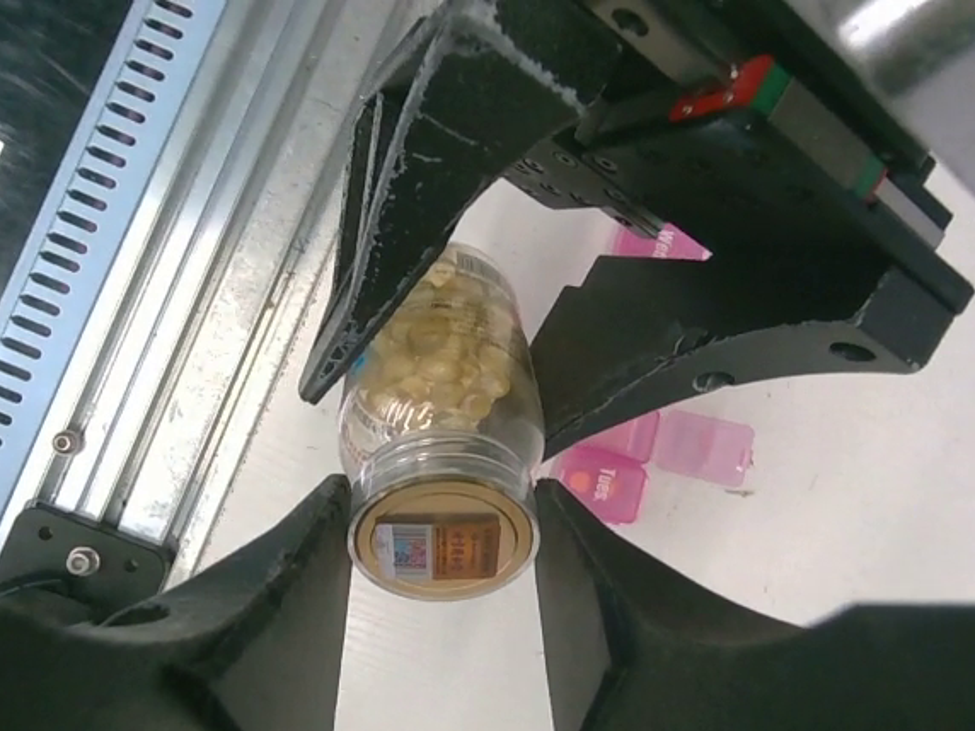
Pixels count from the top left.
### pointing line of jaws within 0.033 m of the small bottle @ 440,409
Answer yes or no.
Yes

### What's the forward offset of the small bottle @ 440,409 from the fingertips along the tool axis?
0.009 m

